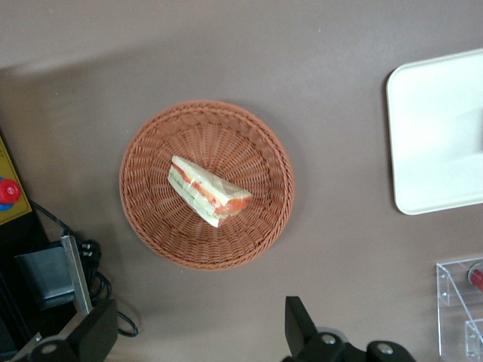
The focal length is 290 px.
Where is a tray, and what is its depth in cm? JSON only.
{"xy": [430, 151], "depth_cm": 51.6}
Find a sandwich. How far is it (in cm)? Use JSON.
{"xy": [207, 192], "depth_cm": 46.8}
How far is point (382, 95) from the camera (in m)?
0.50
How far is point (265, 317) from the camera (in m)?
0.59
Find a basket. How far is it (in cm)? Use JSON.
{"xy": [152, 219], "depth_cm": 53.4}
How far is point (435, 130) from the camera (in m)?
0.51
